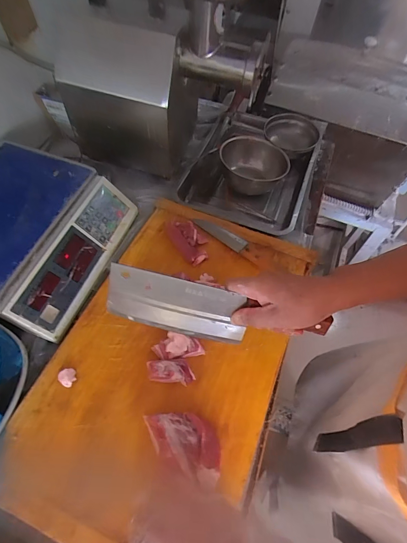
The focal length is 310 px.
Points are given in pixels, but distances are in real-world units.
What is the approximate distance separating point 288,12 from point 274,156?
1.193 metres

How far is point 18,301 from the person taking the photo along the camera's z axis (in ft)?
1.678

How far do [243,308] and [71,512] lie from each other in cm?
35.7

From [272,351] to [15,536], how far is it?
1.484 feet

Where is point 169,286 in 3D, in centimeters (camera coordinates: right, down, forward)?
(-4.6, 2.0, 42.0)

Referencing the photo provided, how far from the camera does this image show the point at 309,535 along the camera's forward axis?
0.576 m

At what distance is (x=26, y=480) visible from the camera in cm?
42.4

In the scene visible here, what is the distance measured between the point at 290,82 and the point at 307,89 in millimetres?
60

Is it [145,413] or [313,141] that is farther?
[313,141]

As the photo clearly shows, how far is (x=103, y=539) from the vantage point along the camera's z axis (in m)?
0.407

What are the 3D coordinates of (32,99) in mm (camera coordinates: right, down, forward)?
(-395, -399, 718)

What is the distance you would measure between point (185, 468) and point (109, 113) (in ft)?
2.202

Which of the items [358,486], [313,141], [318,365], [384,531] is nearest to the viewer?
[384,531]

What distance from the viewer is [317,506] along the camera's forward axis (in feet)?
1.748

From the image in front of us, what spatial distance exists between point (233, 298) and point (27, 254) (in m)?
0.368

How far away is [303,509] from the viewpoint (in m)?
0.584

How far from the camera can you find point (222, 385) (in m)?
0.512

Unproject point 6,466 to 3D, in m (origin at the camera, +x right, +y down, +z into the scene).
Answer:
(-0.274, 0.271, 0.431)

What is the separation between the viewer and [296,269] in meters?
0.629

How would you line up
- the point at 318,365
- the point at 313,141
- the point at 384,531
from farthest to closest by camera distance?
the point at 313,141 → the point at 318,365 → the point at 384,531

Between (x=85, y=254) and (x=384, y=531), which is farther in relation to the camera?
(x=85, y=254)

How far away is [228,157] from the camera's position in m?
0.797

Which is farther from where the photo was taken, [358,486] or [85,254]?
[85,254]
